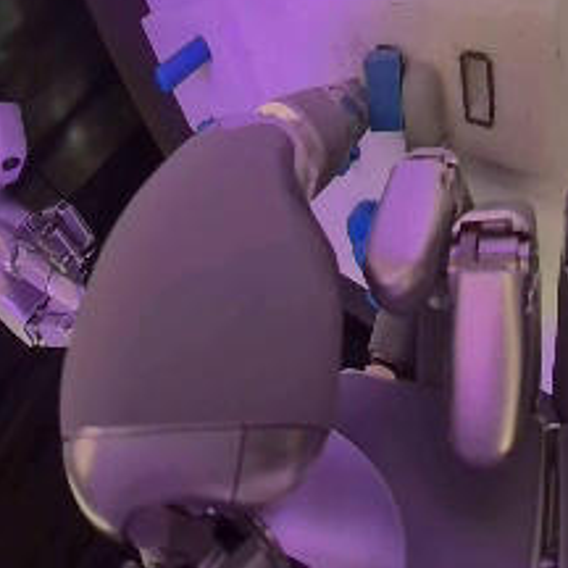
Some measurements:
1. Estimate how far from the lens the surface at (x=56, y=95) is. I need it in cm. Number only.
97.1
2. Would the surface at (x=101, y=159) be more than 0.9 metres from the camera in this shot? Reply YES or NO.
YES
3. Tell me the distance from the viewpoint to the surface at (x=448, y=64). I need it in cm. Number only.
9.9
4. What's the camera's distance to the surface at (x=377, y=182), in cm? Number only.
18.9
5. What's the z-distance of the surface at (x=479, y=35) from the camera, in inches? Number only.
3.3
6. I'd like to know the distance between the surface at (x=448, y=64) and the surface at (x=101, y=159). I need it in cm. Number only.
131.0
